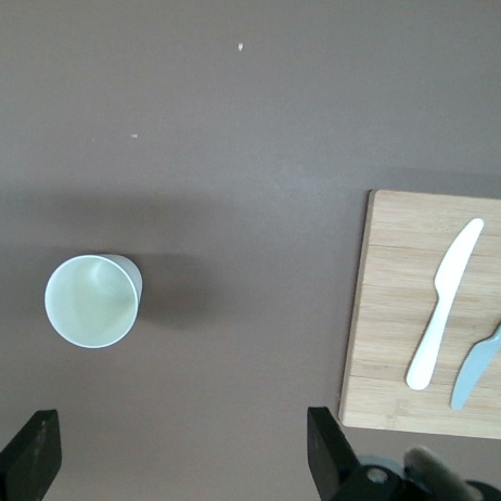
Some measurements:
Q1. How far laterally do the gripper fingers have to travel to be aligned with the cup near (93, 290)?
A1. left 101 millimetres

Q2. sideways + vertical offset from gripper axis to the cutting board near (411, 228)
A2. right 199 millimetres; up 65 millimetres

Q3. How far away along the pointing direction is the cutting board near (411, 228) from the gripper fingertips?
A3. around 231 millimetres

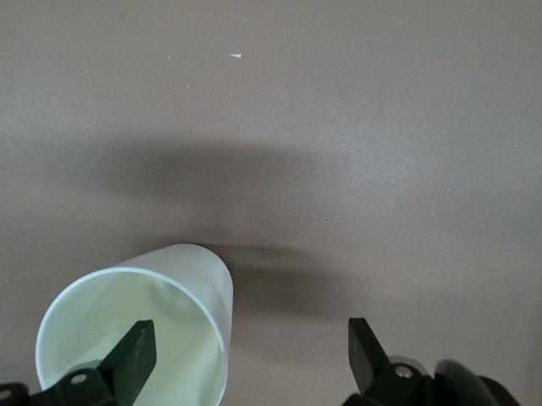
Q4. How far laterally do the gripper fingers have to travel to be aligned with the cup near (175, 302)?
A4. left 49 millimetres

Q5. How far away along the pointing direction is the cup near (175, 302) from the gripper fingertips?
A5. around 39 millimetres

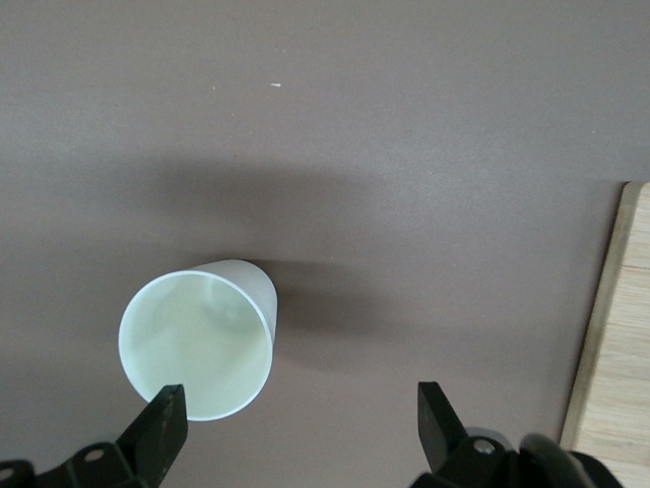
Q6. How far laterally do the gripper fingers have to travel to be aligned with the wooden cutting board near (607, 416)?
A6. right 196 millimetres

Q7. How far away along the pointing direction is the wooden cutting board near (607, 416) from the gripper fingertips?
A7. around 84 millimetres

